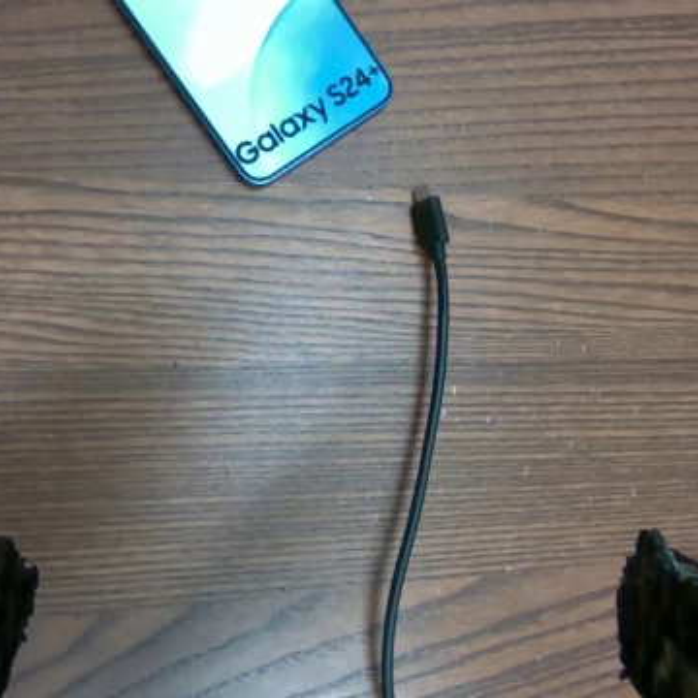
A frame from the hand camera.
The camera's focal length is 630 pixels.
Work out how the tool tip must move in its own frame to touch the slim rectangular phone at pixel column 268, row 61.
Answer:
Left: 1.0 inches; up: 2.6 inches; forward: 8.0 inches
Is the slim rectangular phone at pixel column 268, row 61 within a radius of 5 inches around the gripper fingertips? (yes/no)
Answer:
No
